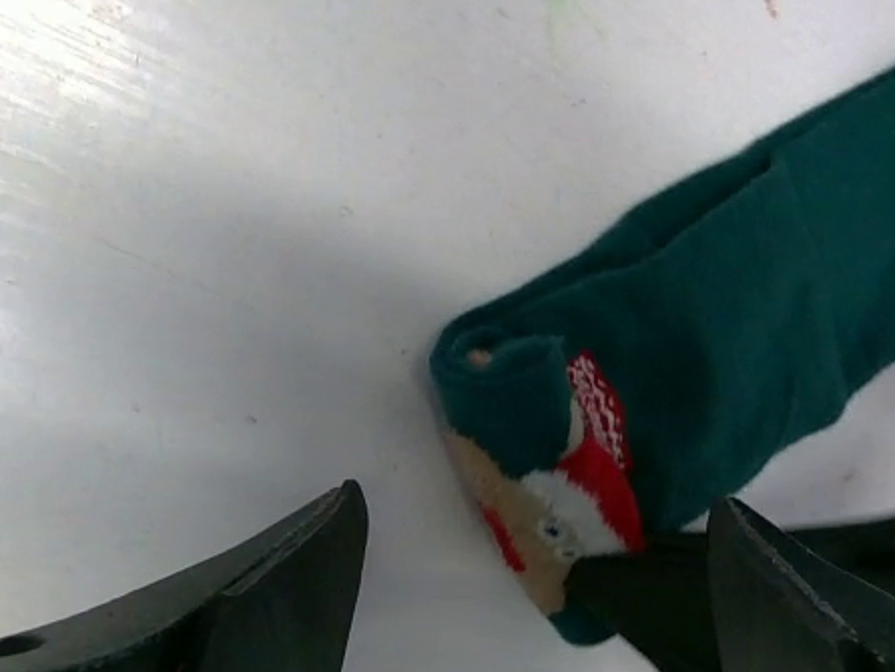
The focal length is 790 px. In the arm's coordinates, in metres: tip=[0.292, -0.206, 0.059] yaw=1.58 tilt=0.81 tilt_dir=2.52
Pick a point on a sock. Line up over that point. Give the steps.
Sock: pixel (621, 392)
Going straight down, the gripper lands at: (472, 467)
Error right in the image: about 0.049 m
Error up in the image: about 0.009 m
Image right, in the arm's axes = (cos(yaw), sin(yaw)) = (cos(1.58), sin(1.58)) = (-0.009, 1.000)
Image up, in the arm's axes = (-sin(yaw), cos(yaw)) = (-1.000, -0.009)
Move = error right * image right + error up * image up = 0.049 * (-0.009, 1.000) + 0.009 * (-1.000, -0.009) = (-0.009, 0.049) m
Target = tip + move = (0.292, -0.206) + (-0.009, 0.049) = (0.283, -0.157) m
Length of the move = sqrt((-0.009)^2 + 0.049^2) = 0.050 m
Lined up before the move (within 0.02 m)? 0.050 >= 0.02, so no
